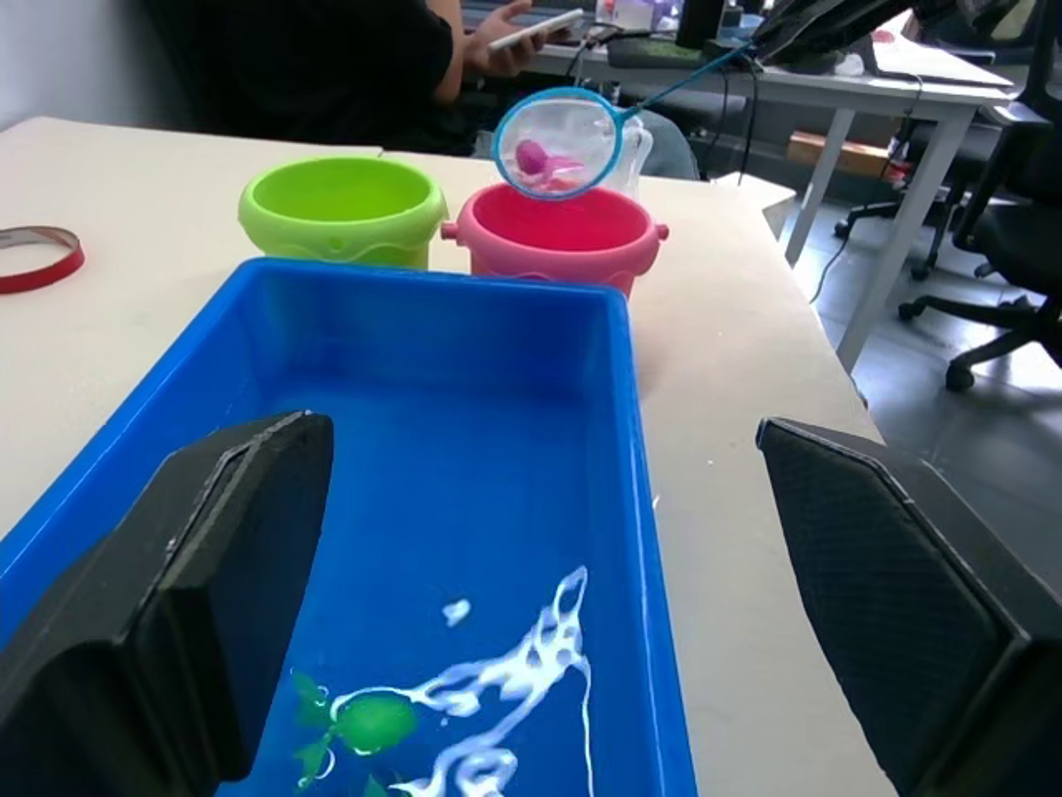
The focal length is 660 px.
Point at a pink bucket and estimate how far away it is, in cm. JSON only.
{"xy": [594, 236], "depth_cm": 42.1}
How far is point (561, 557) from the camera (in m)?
0.28
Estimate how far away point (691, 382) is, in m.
0.41
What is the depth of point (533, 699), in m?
0.22
